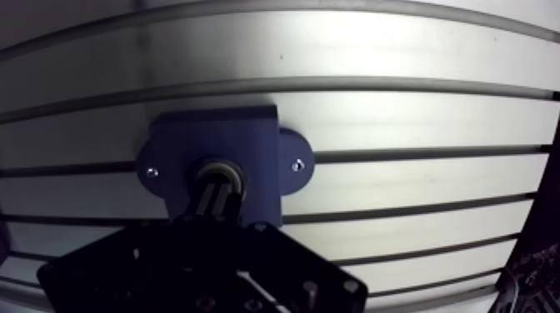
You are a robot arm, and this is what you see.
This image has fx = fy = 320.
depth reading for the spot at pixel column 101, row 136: 7.8 in.
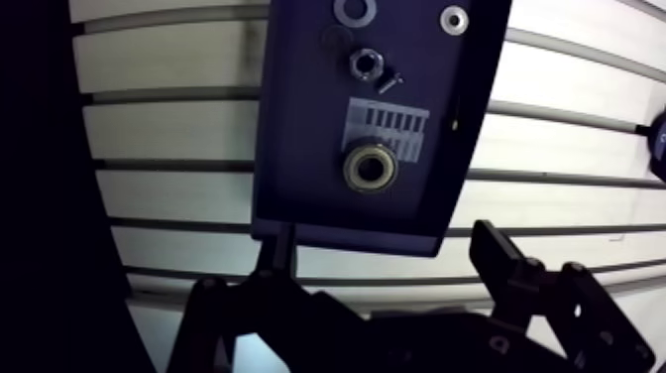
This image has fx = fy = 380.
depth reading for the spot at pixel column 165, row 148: 9.5 in.
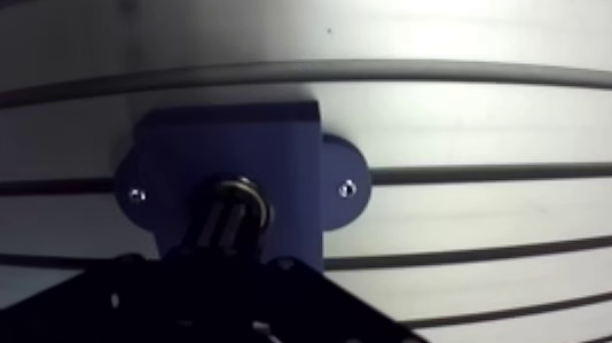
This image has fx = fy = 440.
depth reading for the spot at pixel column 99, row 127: 7.4 in.
